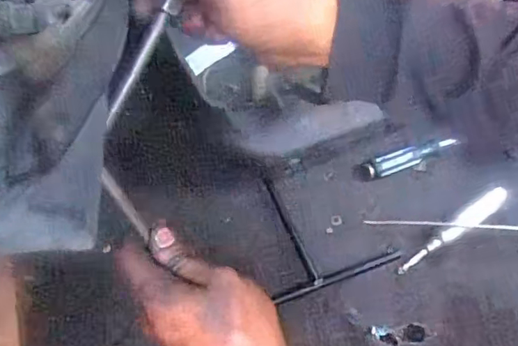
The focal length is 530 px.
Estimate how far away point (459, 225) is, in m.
0.614
